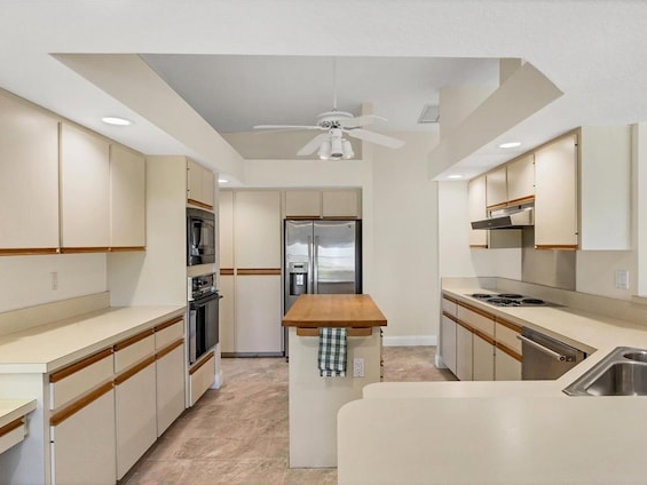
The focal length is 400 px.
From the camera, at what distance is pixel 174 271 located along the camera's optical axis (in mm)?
3251

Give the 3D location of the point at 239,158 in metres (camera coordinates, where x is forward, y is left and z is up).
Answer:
(4.42, 0.93, 0.94)

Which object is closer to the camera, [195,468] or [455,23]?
[455,23]

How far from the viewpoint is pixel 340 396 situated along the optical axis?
8.22ft

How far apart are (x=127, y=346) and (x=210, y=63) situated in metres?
2.40

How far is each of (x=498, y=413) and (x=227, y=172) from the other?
3.38 meters

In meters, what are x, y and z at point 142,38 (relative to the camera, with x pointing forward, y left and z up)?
(1.42, 0.64, 0.73)

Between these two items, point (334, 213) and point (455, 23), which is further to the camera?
point (334, 213)

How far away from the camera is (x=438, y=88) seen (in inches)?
154

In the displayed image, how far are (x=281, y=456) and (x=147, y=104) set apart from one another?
235cm

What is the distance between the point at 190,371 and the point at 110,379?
3.82ft

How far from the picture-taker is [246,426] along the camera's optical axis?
3.05 meters

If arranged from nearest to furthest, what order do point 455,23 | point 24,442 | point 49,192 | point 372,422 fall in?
point 372,422
point 455,23
point 24,442
point 49,192

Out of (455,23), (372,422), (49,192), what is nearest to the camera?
(372,422)

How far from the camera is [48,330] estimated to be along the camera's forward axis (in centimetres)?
231

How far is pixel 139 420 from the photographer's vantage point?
2428mm

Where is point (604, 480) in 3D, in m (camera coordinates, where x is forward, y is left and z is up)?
(0.76, -0.55, -0.46)

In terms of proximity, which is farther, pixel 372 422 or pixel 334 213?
pixel 334 213

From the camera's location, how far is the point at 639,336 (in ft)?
6.68

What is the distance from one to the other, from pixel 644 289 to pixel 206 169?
11.5ft

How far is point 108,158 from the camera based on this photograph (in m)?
2.70

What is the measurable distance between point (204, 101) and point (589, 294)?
13.2 ft

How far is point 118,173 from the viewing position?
2825mm
